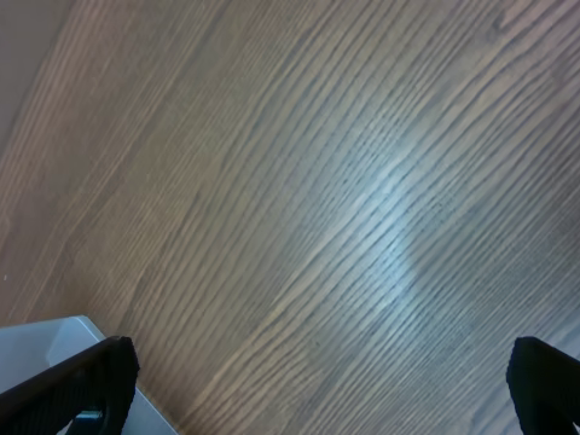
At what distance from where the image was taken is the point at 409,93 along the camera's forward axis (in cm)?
28.4

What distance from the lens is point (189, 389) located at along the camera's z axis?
0.373m

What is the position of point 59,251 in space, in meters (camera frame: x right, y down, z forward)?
(-0.250, 0.037, 0.443)

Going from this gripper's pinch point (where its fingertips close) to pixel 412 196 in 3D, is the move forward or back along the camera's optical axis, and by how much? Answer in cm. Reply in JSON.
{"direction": "forward", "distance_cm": 18.9}

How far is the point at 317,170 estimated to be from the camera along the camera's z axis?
1.034 ft

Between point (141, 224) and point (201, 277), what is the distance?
0.084m

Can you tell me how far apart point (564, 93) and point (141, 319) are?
0.402 m

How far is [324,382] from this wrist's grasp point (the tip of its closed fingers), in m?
0.244

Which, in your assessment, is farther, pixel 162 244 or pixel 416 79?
pixel 162 244

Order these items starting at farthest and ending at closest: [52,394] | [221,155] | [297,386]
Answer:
[221,155] > [297,386] > [52,394]

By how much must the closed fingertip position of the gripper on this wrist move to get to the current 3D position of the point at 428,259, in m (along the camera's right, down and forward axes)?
(0.095, -0.004, 0.185)

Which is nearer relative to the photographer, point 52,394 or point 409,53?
point 52,394

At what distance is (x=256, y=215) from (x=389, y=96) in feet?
0.477

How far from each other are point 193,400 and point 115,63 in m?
0.339

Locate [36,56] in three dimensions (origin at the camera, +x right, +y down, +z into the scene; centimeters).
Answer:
(-27.6, -17.7, 44.5)

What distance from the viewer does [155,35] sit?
382 millimetres

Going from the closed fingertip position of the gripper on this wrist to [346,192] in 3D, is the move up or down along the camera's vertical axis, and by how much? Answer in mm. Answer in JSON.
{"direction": "up", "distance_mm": 54}

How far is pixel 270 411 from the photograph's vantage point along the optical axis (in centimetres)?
33.8

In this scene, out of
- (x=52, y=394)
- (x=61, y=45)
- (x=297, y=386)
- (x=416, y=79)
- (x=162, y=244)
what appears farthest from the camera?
(x=61, y=45)

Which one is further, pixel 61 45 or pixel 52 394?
pixel 61 45

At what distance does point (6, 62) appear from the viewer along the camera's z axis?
0.433 meters

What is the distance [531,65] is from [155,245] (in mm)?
346

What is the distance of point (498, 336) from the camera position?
261mm

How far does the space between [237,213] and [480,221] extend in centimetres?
19.7

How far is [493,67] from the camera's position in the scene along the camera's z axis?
25.9 centimetres

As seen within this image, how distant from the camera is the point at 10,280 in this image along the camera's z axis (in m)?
0.479

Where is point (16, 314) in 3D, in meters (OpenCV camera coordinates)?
(-0.317, 0.113, 0.476)
